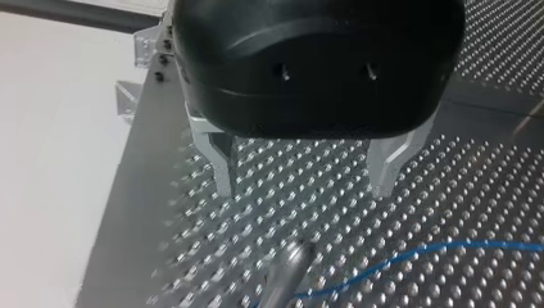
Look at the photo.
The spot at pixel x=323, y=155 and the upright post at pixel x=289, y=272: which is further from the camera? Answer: the spot at pixel x=323, y=155
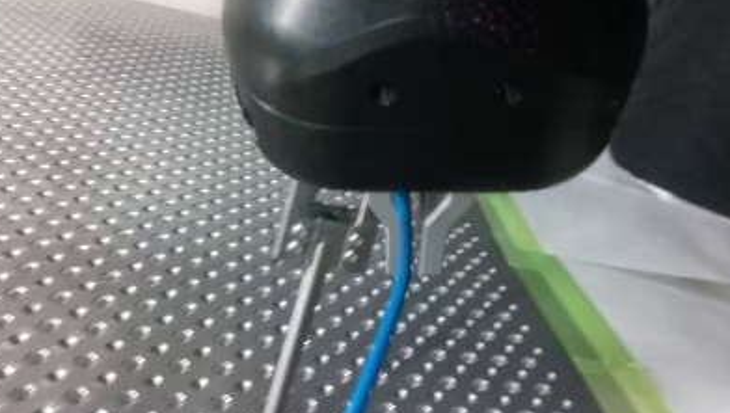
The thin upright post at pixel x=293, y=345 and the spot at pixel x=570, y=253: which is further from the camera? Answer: the spot at pixel x=570, y=253
